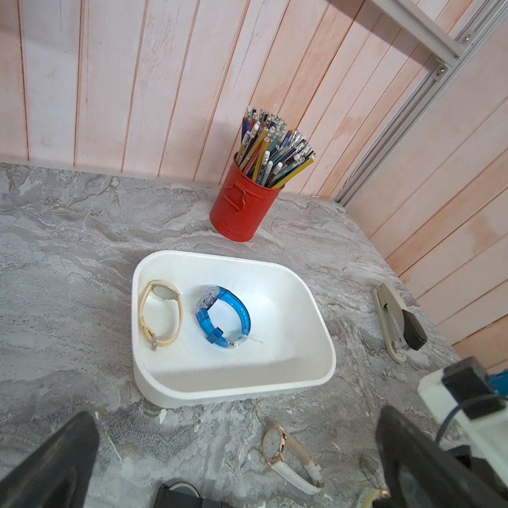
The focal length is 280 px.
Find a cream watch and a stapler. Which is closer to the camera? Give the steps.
Cream watch: at (278, 441), depth ≈ 29.8 cm
Stapler: at (397, 318), depth ≈ 51.3 cm
Depths: 29.8 < 51.3
Answer: cream watch
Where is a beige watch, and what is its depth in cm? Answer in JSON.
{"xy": [163, 288], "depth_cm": 35.4}
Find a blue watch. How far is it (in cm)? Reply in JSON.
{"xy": [216, 293], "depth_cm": 36.4}
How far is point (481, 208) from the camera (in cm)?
59.8
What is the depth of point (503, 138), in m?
0.568
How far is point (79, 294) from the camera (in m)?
0.330
